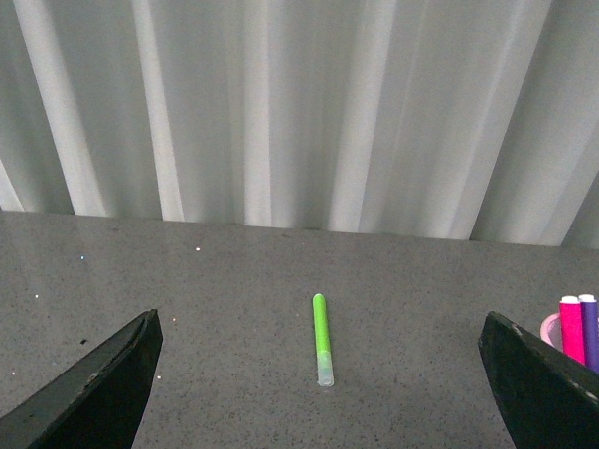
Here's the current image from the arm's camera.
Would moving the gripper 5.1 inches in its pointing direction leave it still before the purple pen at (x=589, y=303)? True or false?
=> true
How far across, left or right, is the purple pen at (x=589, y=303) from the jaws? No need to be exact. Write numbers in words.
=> right ten inches
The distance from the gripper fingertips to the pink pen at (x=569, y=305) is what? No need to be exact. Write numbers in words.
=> fourteen inches
